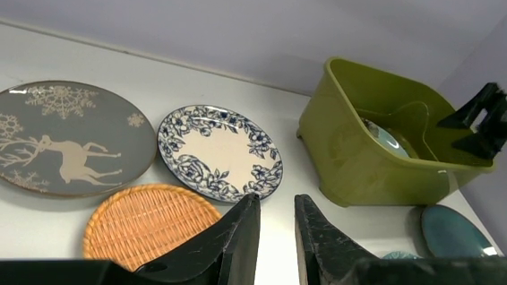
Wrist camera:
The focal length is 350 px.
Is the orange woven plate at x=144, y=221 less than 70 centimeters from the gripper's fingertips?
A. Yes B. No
A
